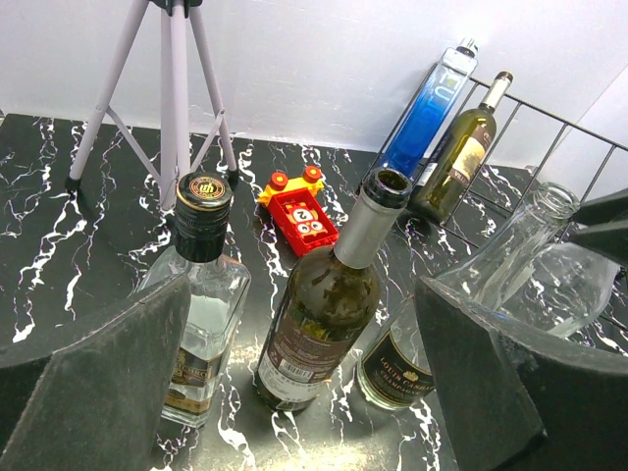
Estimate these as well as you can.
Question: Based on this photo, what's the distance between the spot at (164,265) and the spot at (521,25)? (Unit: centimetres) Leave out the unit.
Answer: 78.5

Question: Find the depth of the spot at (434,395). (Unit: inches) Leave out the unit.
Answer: 18.3

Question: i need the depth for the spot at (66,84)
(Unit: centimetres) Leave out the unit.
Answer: 60.9

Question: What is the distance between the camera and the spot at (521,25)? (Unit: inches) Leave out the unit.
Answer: 27.6

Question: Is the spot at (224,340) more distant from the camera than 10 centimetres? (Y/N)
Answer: Y

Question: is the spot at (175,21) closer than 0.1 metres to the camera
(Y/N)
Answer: N

